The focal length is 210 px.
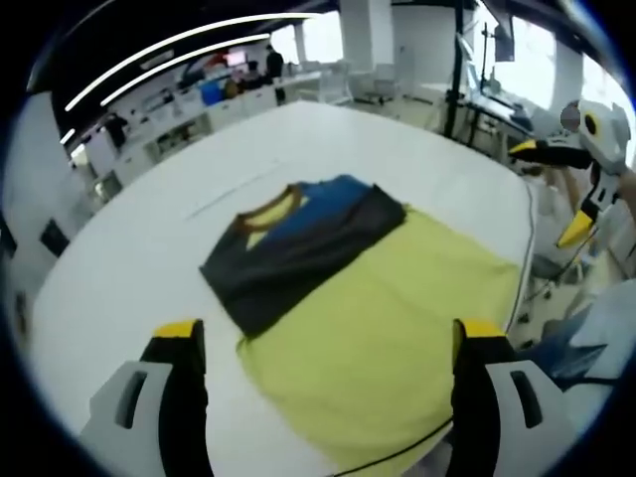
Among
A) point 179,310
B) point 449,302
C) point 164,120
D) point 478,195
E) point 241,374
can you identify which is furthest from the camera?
point 164,120

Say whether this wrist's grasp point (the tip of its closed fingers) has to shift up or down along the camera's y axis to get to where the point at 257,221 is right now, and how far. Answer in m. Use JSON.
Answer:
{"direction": "up", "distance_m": 0.071}

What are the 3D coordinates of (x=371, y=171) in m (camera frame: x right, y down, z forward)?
(0.098, -0.136, 0.447)

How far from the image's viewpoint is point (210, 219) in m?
0.389

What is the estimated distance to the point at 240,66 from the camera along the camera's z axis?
11.209 ft

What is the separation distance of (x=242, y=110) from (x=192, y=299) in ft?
7.417

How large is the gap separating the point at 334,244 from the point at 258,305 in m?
0.137

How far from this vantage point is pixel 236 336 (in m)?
0.227

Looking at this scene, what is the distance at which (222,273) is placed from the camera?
28.5 cm

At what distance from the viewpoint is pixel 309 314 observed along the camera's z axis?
24.4 centimetres

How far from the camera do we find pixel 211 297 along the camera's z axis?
10.52 inches

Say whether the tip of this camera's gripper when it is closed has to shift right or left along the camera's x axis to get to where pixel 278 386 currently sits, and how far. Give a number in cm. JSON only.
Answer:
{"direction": "left", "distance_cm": 5.0}

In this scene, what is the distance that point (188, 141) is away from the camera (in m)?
3.162

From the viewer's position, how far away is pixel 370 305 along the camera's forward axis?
0.245m

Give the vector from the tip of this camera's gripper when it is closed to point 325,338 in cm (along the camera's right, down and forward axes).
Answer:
(0.1, 7.0, 9.7)

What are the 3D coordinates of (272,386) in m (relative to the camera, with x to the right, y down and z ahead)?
(-0.060, 0.169, 0.182)

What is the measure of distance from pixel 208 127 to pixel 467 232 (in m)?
2.617

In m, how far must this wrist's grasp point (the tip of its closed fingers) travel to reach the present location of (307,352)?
0.123

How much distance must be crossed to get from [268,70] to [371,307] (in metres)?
4.740

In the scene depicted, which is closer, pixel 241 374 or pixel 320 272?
pixel 241 374

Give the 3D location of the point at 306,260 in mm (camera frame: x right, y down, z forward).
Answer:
(-28, 38, 289)

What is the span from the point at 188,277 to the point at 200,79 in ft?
20.985

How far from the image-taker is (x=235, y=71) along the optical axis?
135.19 inches

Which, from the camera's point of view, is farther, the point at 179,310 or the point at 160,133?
the point at 160,133

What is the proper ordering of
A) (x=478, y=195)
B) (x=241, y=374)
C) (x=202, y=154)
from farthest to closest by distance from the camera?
(x=202, y=154)
(x=478, y=195)
(x=241, y=374)

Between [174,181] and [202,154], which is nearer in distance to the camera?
[174,181]

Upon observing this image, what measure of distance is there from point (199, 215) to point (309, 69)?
4.293 m
